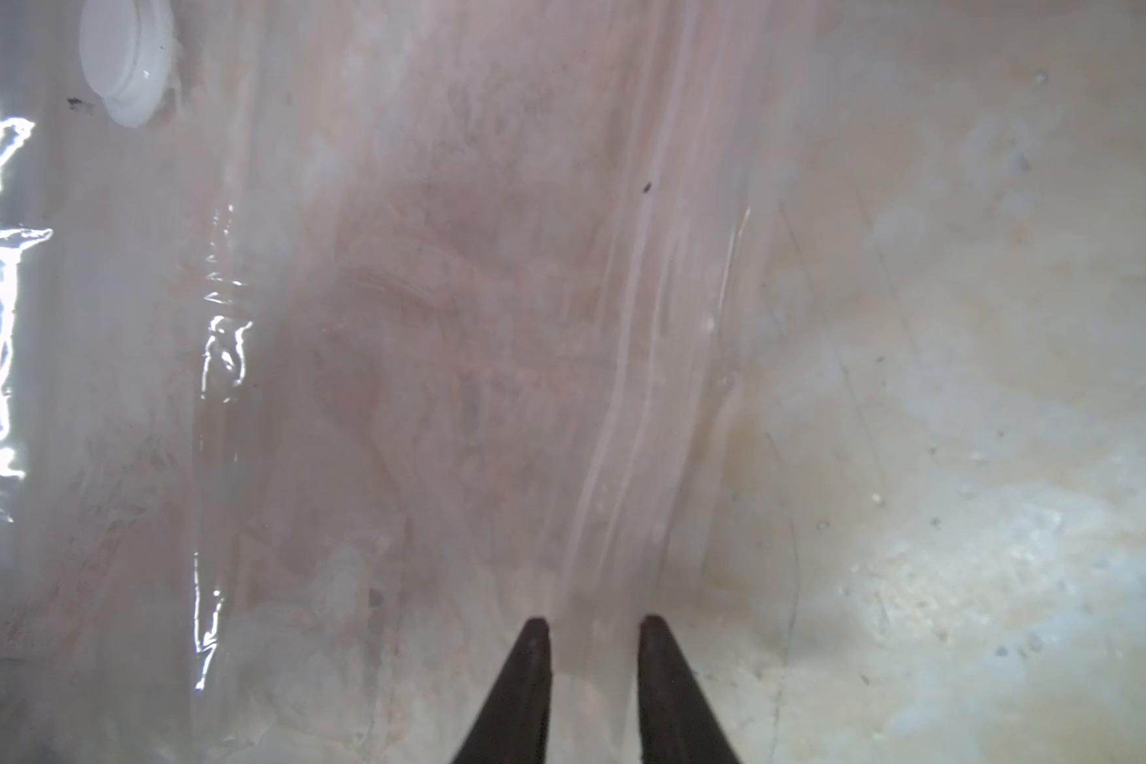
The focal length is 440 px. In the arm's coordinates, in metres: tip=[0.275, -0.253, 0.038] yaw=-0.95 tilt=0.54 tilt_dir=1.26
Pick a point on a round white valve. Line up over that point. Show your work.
Round white valve: at (124, 28)
Spot straight below the gripper: (624, 579)
Error right in the picture ≈ -0.214 m
Error up in the picture ≈ 0.187 m
Picture right, in the arm's axes = (cos(yaw), sin(yaw)) = (cos(-0.95), sin(-0.95)) = (0.582, -0.813)
Picture up, in the arm's axes = (-sin(yaw), cos(yaw)) = (0.813, 0.582)
Move = error right × picture right + error up × picture up = -0.214 × (0.582, -0.813) + 0.187 × (0.813, 0.582) = (0.027, 0.283) m
Goal = tip + move = (0.275, -0.253) + (0.027, 0.283) = (0.302, 0.030) m
Length of the move = √(0.027² + 0.283²) = 0.284 m
Lined up to begin with (within 0.02 m)? 0.284 ≥ 0.02, so no
